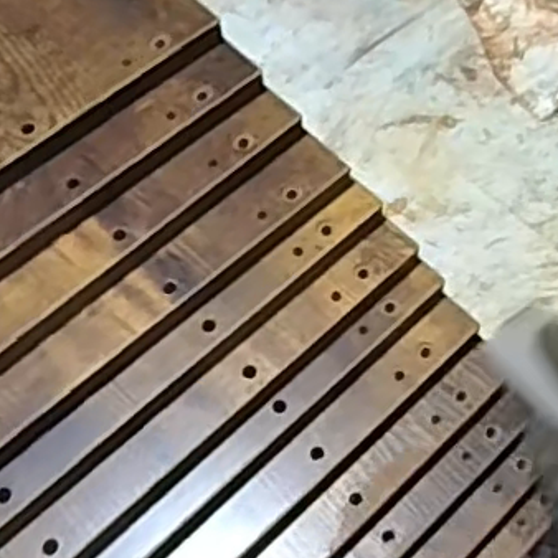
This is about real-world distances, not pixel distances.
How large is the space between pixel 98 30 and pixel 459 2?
276 millimetres

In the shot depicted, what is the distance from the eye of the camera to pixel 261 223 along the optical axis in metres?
0.379

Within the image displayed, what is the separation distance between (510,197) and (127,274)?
0.235m

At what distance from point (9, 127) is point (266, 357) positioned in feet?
0.443

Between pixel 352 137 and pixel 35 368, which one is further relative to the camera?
pixel 352 137

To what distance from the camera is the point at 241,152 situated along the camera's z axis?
37.9 cm

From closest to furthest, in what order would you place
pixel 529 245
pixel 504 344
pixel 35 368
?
pixel 35 368 → pixel 504 344 → pixel 529 245

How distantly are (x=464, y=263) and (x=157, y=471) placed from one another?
0.206 metres

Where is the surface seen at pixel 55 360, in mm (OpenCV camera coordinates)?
(-83, 30, 356)

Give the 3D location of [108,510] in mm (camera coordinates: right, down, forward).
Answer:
(-63, 85, 356)

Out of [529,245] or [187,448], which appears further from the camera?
[529,245]

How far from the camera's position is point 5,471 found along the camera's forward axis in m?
0.347

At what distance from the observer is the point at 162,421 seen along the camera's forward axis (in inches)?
14.40

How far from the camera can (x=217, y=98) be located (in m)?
0.382

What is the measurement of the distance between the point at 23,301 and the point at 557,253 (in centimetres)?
27.6

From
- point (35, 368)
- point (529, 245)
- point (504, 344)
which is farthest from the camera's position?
point (529, 245)

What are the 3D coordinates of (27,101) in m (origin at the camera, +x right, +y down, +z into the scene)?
(-0.099, -0.070, 0.366)

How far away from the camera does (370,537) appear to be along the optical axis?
0.389m

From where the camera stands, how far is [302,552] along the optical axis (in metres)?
0.376

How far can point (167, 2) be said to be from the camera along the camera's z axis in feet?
1.268

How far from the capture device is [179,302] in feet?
1.194

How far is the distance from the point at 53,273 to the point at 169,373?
0.058m

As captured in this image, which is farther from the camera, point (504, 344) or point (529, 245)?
point (529, 245)
